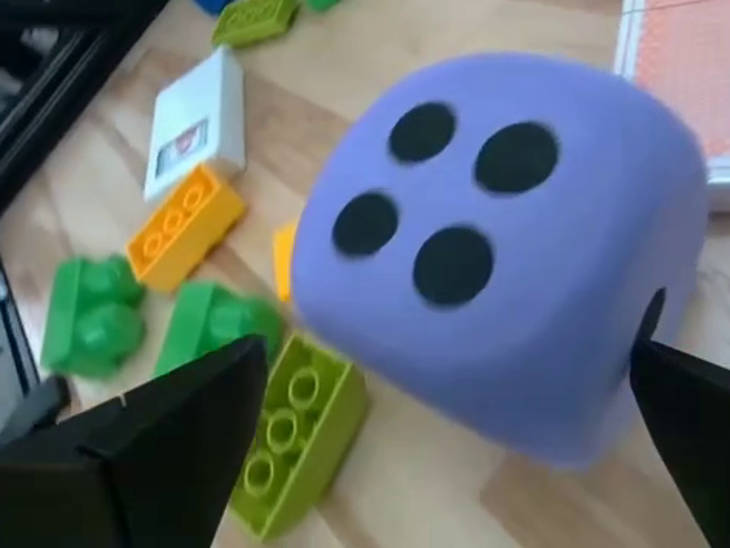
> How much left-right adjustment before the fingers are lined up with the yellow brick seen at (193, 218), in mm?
117 to the left
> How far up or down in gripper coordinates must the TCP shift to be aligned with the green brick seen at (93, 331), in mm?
61 down
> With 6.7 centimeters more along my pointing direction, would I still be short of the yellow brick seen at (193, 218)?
yes
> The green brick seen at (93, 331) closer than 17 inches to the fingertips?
yes
